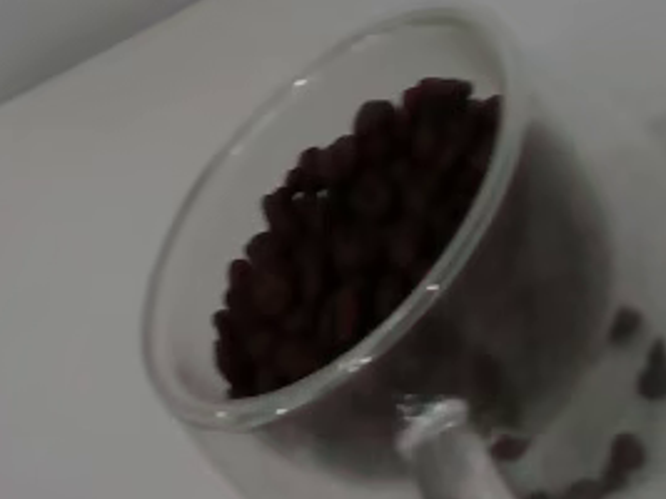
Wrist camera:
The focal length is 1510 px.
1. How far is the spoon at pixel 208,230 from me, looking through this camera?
not in frame
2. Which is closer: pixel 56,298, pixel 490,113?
pixel 490,113
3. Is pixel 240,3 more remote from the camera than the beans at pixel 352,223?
yes
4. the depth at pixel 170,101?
53.7 cm
